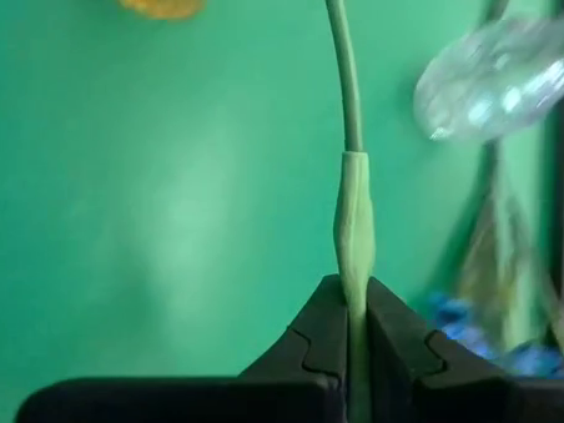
measured fingertip distance to the thin green stem seen at <353, 225> (centimetres): 2.1
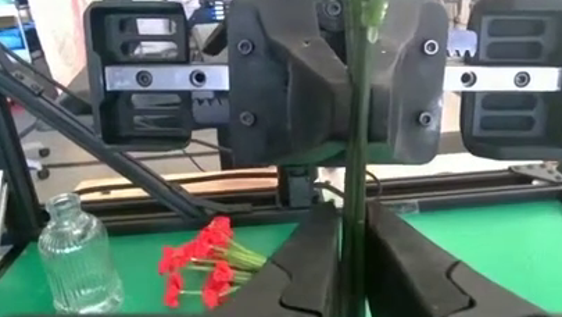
measured fingertip distance to the stem seen at <358, 61> (centimetres): 3.9
